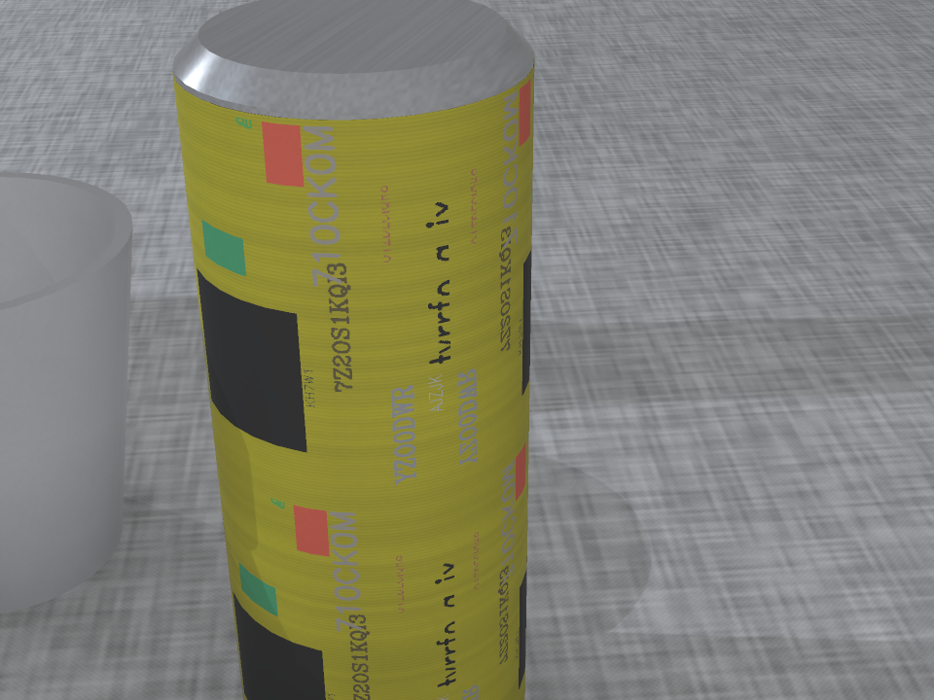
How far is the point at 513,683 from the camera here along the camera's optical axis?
0.249 meters

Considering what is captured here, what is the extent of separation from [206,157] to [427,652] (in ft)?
0.291

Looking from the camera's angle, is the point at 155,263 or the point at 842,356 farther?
the point at 155,263

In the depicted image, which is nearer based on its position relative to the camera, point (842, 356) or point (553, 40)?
point (842, 356)

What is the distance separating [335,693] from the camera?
23.2 cm

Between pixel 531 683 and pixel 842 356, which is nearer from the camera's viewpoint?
pixel 531 683

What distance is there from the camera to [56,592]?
30.0 cm

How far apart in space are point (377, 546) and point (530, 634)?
82 millimetres

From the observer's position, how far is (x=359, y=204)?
0.189 m

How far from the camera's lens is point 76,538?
297 millimetres

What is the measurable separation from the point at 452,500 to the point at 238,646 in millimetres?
58

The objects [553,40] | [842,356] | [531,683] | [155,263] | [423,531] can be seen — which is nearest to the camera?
[423,531]

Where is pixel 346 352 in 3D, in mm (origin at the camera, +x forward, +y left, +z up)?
(200, 17, 0)

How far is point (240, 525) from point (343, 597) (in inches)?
0.83

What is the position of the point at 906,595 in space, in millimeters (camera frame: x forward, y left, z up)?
(299, -94, -53)

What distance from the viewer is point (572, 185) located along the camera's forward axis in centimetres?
50.6

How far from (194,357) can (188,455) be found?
0.052 metres

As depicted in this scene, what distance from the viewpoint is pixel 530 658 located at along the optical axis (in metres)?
0.282

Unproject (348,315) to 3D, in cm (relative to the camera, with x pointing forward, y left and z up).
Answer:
(19.7, 1.7, 0.5)

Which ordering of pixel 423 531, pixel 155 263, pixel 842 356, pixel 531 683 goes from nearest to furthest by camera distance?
pixel 423 531 < pixel 531 683 < pixel 842 356 < pixel 155 263

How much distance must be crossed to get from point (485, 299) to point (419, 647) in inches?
2.41

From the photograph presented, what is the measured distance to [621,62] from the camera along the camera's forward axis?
2.089 ft

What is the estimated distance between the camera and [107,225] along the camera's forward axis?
0.987 feet
